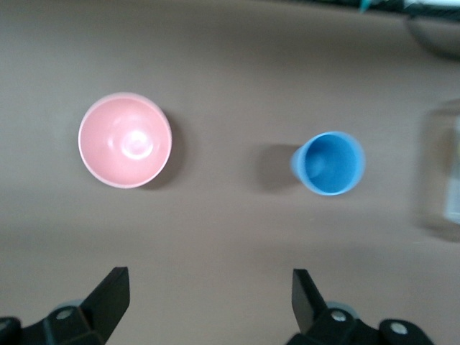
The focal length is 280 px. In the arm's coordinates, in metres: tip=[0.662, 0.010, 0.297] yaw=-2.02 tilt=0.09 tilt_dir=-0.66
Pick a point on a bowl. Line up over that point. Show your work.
Bowl: pixel (125, 138)
Spot straight below the gripper: (220, 204)
Error right in the image ≈ -0.152 m
Error up in the image ≈ 0.111 m
Image right, in the arm's axes = (cos(yaw), sin(yaw)) = (cos(-2.02), sin(-2.02)) = (-0.434, -0.901)
Image up, in the arm's axes = (-sin(yaw), cos(yaw)) = (0.901, -0.434)
Move = error right × image right + error up × image up = -0.152 × (-0.434, -0.901) + 0.111 × (0.901, -0.434) = (0.166, 0.089) m
New position = tip + move = (0.662, 0.010) + (0.166, 0.089) = (0.828, 0.099) m
Distance to move = √(0.166² + 0.089²) = 0.188 m
Already lined up (within 0.02 m)? 0.188 ≥ 0.02, so no
